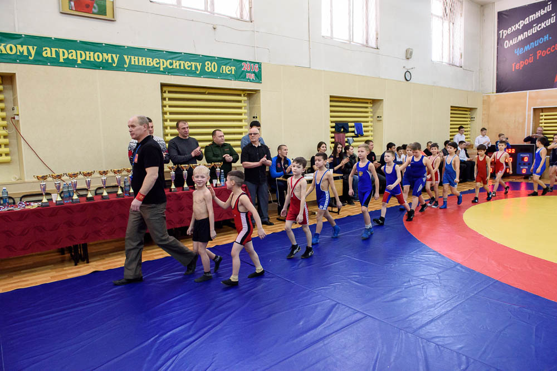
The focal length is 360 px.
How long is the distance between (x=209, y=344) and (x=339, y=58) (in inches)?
349

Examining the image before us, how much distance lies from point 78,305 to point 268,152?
4300 mm

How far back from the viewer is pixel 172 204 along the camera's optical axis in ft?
19.0

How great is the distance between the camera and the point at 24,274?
4770 mm

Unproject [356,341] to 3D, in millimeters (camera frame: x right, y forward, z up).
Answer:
(640, 2975, -1280)

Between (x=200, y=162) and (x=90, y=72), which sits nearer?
(x=90, y=72)

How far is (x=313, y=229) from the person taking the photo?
22.6 ft

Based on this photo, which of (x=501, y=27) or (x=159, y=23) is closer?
(x=159, y=23)

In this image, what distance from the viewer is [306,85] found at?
9.19m

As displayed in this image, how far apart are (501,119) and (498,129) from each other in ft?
1.41

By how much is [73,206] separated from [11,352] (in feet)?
7.56

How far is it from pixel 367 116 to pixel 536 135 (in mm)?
6895

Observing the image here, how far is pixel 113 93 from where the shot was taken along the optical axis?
635 cm

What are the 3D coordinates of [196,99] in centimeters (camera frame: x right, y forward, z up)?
(-172, 768, 182)

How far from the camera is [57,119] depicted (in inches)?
231

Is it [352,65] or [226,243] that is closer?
[226,243]

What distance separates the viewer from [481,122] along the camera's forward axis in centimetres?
1541

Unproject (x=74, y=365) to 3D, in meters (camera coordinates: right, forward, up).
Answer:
(-1.55, 2.76, -1.36)

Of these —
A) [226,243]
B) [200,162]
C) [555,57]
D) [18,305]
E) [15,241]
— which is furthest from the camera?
[555,57]

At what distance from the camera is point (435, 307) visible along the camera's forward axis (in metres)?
3.55

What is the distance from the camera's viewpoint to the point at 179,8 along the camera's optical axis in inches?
279

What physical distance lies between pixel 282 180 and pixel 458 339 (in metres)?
5.36

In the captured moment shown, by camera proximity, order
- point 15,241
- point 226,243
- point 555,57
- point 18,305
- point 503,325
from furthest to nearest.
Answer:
point 555,57, point 226,243, point 15,241, point 18,305, point 503,325
